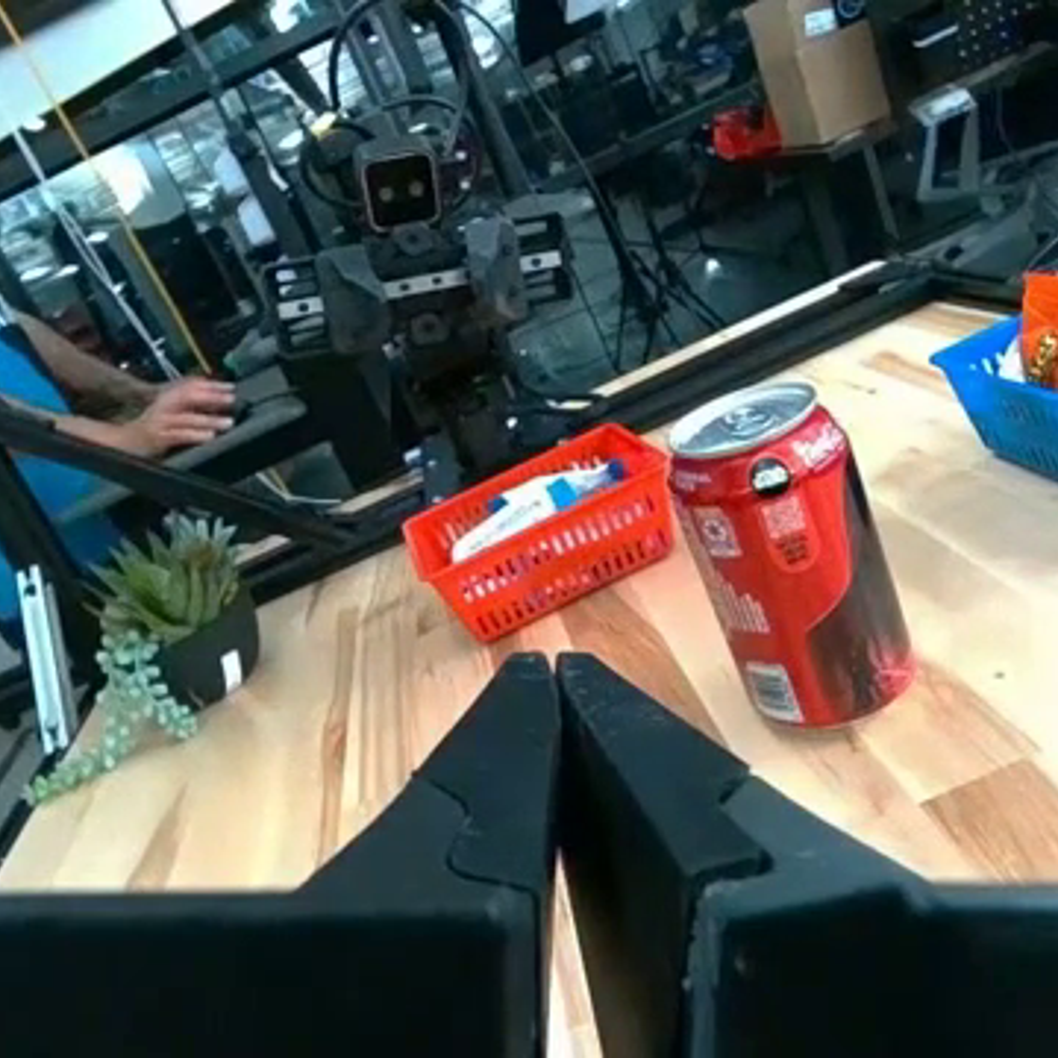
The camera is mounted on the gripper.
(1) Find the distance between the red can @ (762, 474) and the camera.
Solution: 31.8 cm, roughly.
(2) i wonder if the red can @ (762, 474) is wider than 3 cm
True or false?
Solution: true
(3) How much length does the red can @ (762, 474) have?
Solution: It's about 12.7 cm long.
